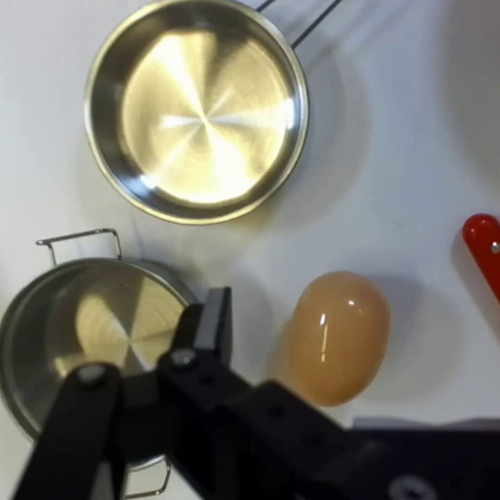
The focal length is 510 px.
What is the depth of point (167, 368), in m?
0.112
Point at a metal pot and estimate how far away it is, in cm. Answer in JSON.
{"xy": [97, 310], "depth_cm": 27.2}
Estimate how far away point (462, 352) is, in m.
0.263
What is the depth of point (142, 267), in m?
0.235
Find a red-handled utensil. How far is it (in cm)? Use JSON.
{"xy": [486, 240], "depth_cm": 23.4}
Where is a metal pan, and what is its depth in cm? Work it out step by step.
Location: (196, 108)
Edge pixels: (85, 112), (308, 112)
Size in pixels = 308 - 85 = 223 px
True size: about 10.3 cm
Depth = focal length * true size / size in pixels = 510 * 10.3 / 223 = 23.6 cm
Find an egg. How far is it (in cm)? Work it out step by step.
Location: (335, 335)
Edge pixels: (291, 317), (381, 361)
Size in pixels = sqrt((381 - 291)^2 + (361 - 317)^2) = 100 px
True size: about 4.6 cm
Depth = focal length * true size / size in pixels = 510 * 4.6 / 100 = 23.5 cm
